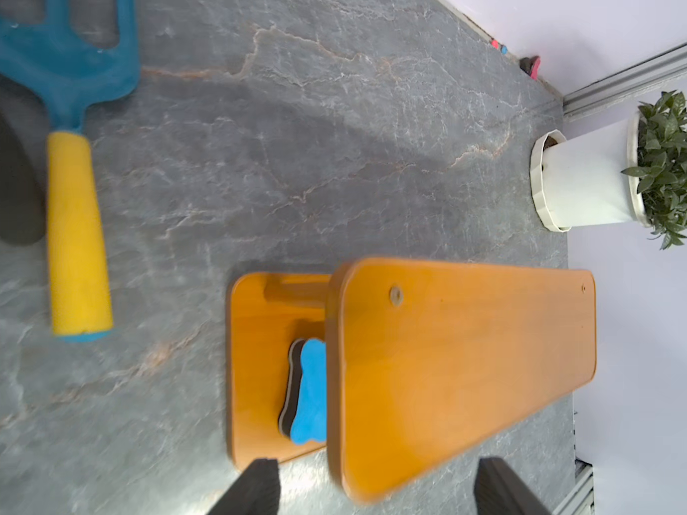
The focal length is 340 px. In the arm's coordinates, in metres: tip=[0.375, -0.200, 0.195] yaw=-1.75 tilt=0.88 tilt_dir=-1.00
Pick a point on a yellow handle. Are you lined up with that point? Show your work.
Yellow handle: pixel (66, 198)
Where the gripper would land if lowered vertically: (372, 475)
Gap right in the image ≈ -0.072 m
Gap up in the image ≈ 0.099 m
Image right, in the arm's axes = (cos(yaw), sin(yaw)) = (cos(-1.75), sin(-1.75)) = (-0.178, -0.984)
Image up, in the arm's axes = (-sin(yaw), cos(yaw)) = (0.984, -0.178)
Move = gap right * image right + gap up * image up = -0.072 * (-0.178, -0.984) + 0.099 * (0.984, -0.178) = (0.110, 0.053) m
Goal = tip + move = (0.375, -0.200) + (0.110, 0.053) = (0.485, -0.147) m
Distance to move = sqrt(0.110^2 + 0.053^2) = 0.122 m
Lined up (within 0.02 m)? 0.122 >= 0.02, so no
